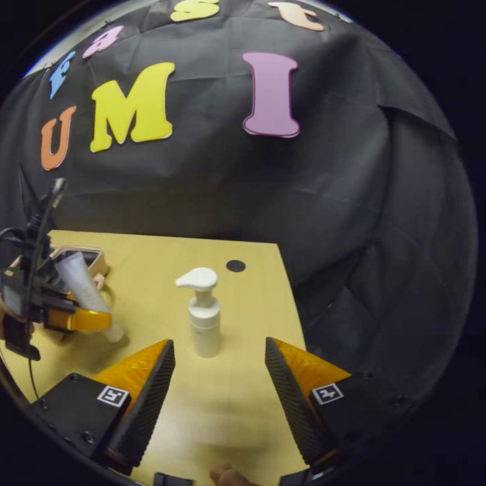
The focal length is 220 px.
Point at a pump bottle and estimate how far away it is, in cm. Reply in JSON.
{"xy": [204, 324], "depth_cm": 30.0}
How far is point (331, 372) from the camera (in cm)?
9.3
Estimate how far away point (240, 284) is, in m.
0.552
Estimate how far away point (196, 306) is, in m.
0.298
